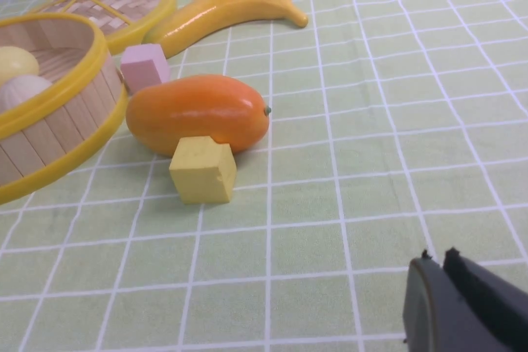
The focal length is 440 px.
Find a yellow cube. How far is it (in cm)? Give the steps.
Pixel: (202, 167)
Endpoints: (202, 136), (203, 203)
Apparent size = √((203 - 202)² + (203 - 136)²) = 67 px
Actual size ≈ 4.9 cm
Depth = focal length · actual size / apparent size = 440 · 4.9 / 67 = 32.2 cm
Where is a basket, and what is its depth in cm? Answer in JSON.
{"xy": [15, 149], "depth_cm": 34.4}
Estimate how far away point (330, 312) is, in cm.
25.2
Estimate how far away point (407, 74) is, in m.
0.400
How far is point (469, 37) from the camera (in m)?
0.422
